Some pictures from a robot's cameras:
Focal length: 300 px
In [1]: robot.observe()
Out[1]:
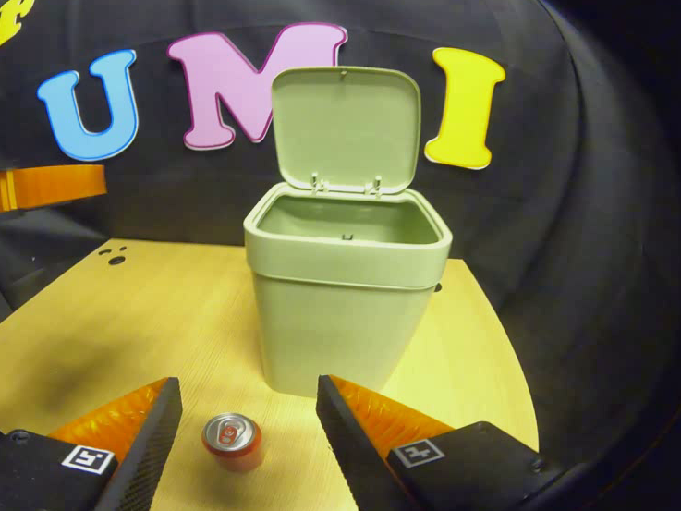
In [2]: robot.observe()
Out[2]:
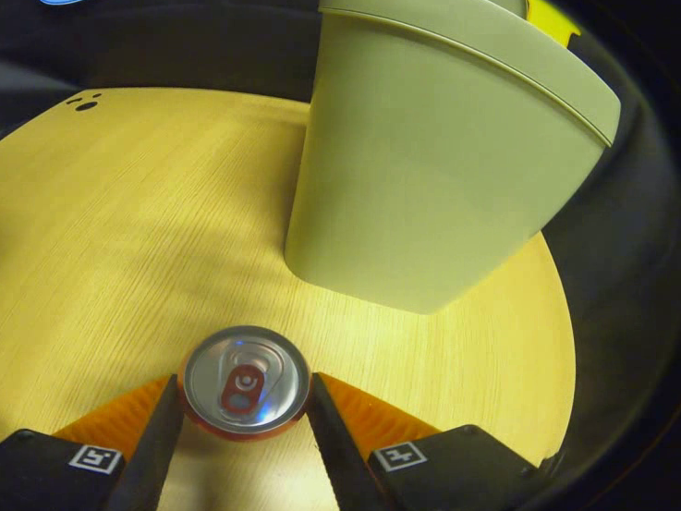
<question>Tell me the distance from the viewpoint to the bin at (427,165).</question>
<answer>Around 15.9 centimetres.</answer>
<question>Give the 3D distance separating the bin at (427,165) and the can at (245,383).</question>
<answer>Around 15.6 centimetres.</answer>
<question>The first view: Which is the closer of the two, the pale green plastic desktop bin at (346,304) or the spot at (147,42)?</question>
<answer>The pale green plastic desktop bin at (346,304).</answer>
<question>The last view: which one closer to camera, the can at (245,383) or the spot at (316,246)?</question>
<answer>The can at (245,383).</answer>
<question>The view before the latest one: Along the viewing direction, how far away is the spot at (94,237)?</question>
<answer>Around 72.5 centimetres.</answer>
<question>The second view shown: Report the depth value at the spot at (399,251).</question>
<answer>Around 22.1 centimetres.</answer>
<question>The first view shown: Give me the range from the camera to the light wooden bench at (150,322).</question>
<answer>Around 47.3 centimetres.</answer>
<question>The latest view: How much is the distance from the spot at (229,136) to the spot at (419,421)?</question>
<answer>Around 45.6 centimetres.</answer>
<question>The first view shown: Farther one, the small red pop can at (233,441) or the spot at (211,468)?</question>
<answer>The spot at (211,468).</answer>
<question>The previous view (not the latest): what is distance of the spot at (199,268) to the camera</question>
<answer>Around 67.0 centimetres.</answer>
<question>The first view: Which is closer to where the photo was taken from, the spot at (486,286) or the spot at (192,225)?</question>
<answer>The spot at (192,225).</answer>
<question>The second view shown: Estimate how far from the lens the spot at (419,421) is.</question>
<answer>Around 9.9 centimetres.</answer>
